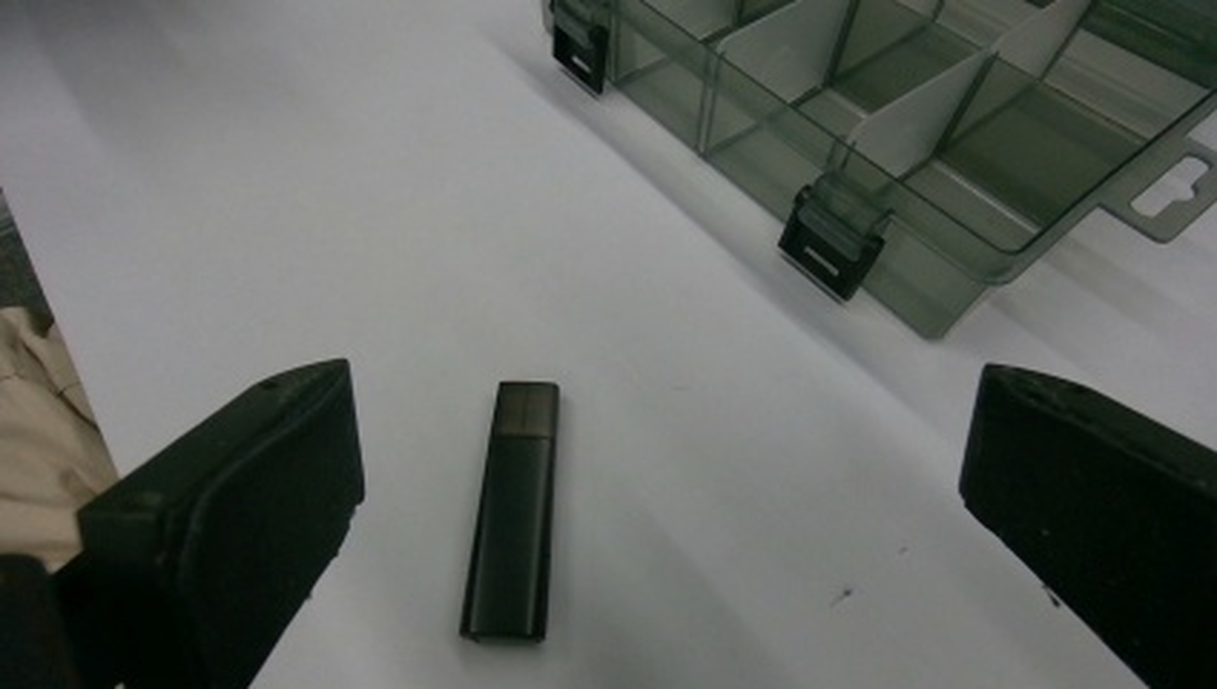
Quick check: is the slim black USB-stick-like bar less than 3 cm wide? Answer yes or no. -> yes
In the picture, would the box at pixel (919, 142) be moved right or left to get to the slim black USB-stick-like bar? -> left
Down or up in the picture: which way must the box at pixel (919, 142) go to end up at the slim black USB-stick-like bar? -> down
